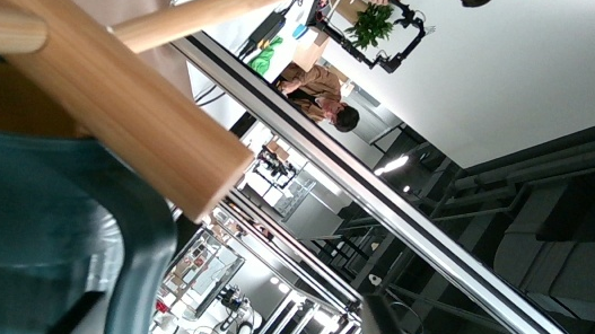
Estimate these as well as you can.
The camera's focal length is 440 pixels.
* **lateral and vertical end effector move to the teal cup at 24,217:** 5.7 cm left and 4.8 cm up
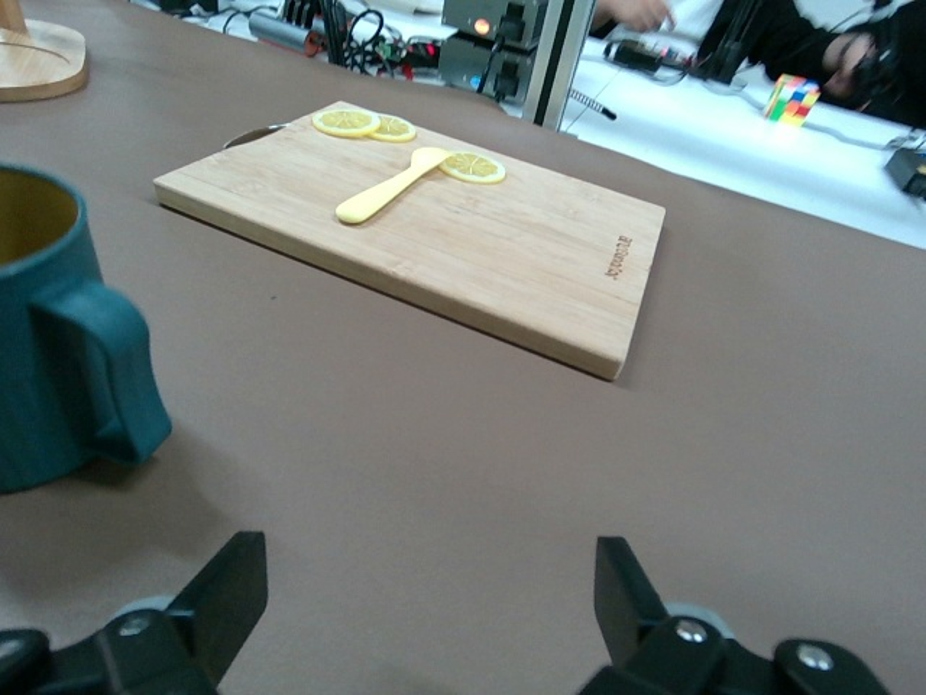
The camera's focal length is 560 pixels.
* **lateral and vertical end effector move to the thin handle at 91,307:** 10.8 cm left and 7.5 cm up
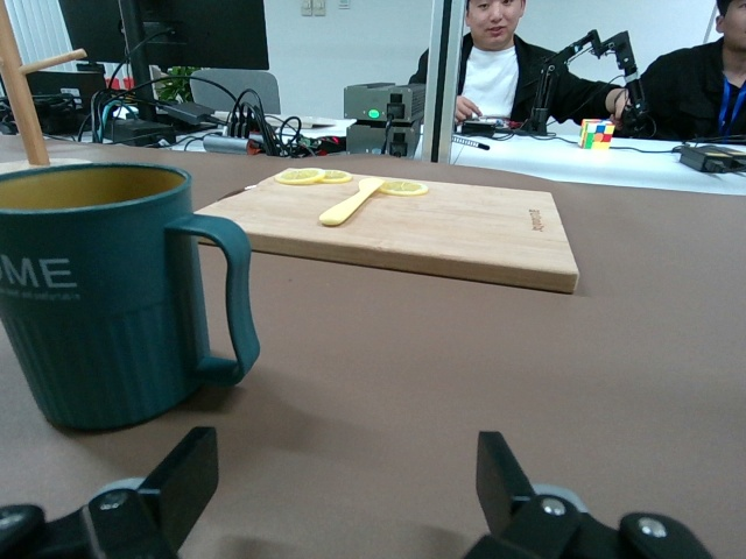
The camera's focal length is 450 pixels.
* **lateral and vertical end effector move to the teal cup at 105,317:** 9.1 cm left and 5.0 cm up
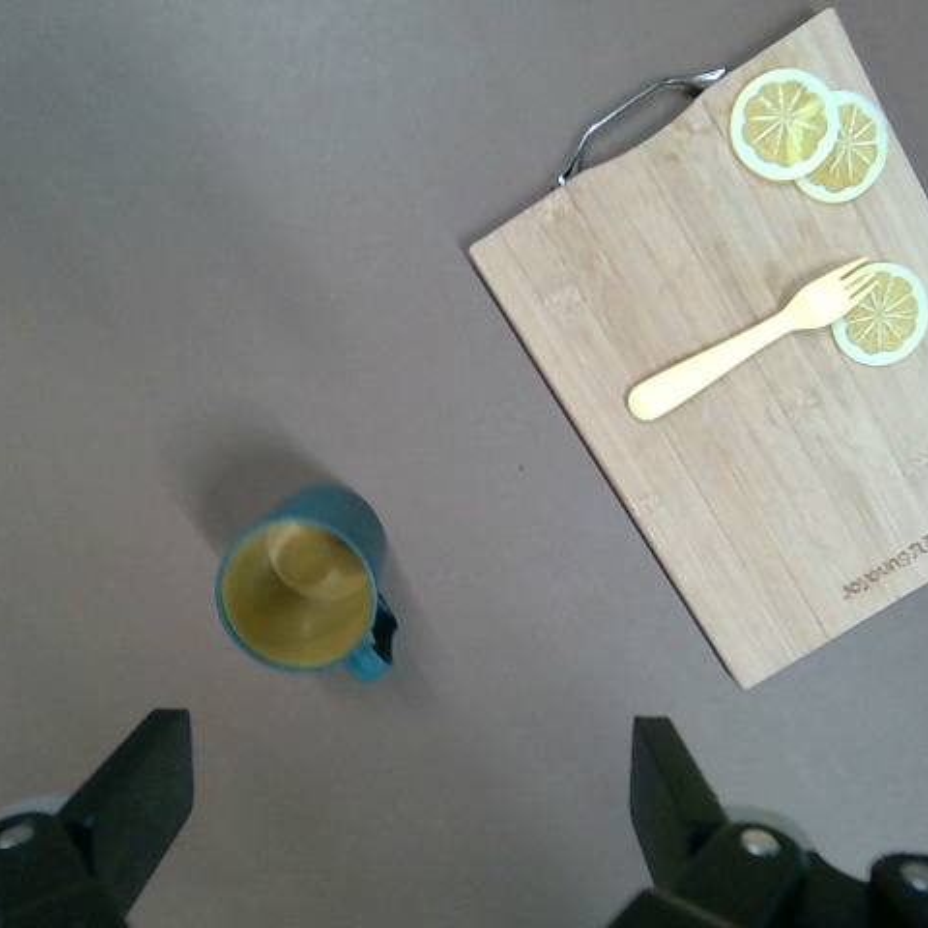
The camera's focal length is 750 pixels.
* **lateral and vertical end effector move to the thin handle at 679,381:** 13.8 cm right and 9.1 cm up
